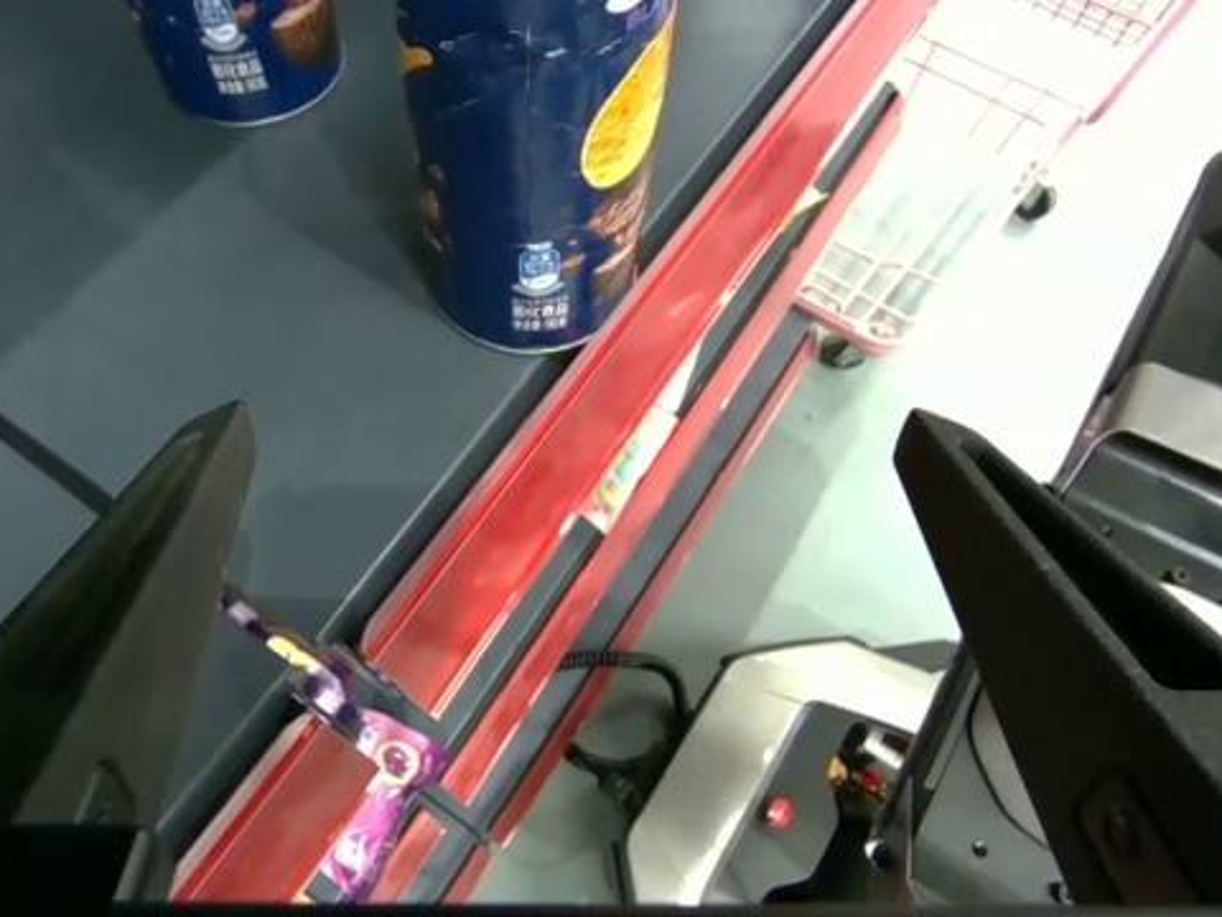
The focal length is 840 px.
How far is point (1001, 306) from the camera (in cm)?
140.4
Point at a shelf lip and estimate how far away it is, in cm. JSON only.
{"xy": [449, 607], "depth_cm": 23.6}
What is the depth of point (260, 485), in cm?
23.9
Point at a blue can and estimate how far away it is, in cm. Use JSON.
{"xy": [533, 72], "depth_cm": 17.4}
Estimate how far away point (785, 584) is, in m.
1.195
